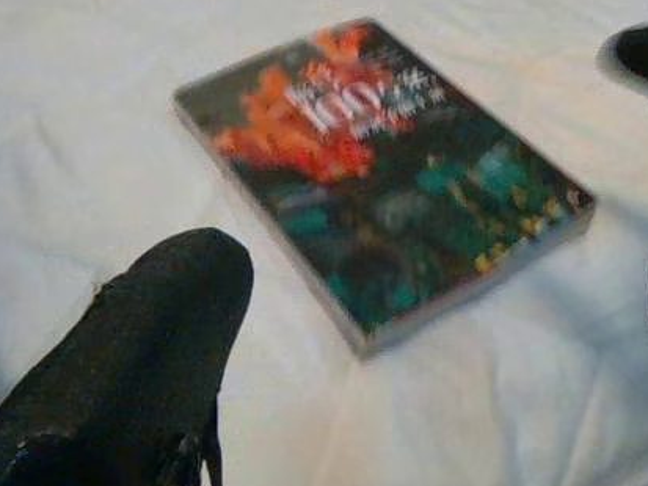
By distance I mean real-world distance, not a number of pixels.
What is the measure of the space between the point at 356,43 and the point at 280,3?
10.9cm

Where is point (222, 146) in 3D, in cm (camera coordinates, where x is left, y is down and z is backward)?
(5.5, -5.3, -36.0)

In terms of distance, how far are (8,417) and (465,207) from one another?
28.2 centimetres

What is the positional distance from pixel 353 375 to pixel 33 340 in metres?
0.137

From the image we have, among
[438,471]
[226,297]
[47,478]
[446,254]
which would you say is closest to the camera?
[47,478]

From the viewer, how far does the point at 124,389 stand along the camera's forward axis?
67mm

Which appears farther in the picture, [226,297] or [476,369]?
[476,369]

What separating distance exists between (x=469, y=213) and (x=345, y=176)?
69 mm

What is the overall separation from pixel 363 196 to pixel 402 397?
107mm

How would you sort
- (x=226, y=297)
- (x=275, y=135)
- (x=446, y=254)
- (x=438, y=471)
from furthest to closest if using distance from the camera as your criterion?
(x=275, y=135), (x=446, y=254), (x=438, y=471), (x=226, y=297)

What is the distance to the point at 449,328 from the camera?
0.958 ft

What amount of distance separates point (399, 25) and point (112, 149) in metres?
0.227

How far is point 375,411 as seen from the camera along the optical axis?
0.270 m

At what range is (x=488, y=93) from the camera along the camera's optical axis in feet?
1.357

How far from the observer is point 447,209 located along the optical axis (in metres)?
0.324

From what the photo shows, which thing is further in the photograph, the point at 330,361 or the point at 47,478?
the point at 330,361

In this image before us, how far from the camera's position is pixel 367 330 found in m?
0.280

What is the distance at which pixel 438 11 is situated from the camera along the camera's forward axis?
485 mm

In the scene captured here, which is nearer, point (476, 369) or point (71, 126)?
point (476, 369)

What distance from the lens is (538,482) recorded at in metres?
0.277

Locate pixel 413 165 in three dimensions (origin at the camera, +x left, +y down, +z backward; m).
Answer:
(-0.049, -0.042, -0.345)

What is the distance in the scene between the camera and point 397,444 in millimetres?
266

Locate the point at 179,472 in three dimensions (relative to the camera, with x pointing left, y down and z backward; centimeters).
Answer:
(1.7, 2.7, -7.8)
